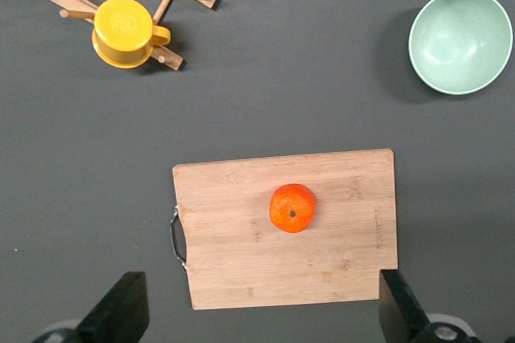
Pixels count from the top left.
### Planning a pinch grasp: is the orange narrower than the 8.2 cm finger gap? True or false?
True.

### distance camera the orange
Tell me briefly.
Approximately 54.8 cm.

